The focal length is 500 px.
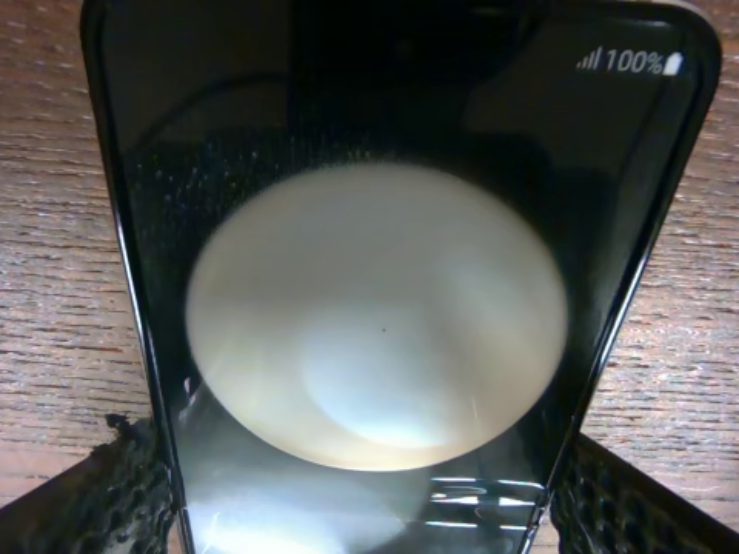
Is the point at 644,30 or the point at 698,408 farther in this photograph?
the point at 698,408

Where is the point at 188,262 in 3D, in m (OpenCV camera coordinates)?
(-0.024, -0.002, 0.068)

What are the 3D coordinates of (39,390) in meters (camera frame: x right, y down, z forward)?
(-0.060, 0.021, 0.090)

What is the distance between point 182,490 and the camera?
0.305ft

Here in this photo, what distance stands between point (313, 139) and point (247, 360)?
34 millimetres

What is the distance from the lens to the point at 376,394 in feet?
0.250

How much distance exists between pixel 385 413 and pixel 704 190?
5.7cm

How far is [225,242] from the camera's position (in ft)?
0.216

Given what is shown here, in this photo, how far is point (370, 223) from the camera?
6.4 centimetres

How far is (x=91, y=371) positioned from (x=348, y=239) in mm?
56

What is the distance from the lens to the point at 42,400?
0.300 feet

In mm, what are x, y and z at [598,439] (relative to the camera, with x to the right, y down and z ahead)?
(43, 31, 94)

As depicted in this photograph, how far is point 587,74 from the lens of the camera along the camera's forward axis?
0.183 feet

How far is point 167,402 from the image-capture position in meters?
0.081

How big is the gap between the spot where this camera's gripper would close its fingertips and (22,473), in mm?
71

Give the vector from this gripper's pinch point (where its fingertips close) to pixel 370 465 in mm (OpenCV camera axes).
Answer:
(1, -2, -10)

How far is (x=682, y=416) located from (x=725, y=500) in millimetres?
29

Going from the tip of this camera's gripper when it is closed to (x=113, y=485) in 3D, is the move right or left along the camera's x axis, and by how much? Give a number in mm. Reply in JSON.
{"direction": "left", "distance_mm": 39}

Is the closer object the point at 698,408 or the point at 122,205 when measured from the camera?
the point at 122,205

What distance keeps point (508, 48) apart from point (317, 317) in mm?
41

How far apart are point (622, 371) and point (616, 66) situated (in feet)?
0.173

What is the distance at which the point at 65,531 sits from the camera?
0.214 ft

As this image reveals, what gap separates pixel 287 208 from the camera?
0.208 ft
